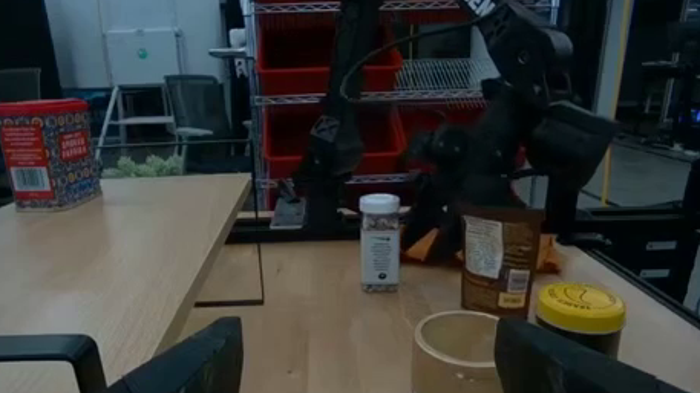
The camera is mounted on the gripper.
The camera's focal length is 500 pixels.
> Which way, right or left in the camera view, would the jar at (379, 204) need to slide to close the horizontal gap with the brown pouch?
Right.
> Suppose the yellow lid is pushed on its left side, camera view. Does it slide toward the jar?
No.
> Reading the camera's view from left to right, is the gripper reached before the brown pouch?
Yes.
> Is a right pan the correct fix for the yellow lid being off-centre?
Yes.
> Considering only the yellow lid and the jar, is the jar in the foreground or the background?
The background.
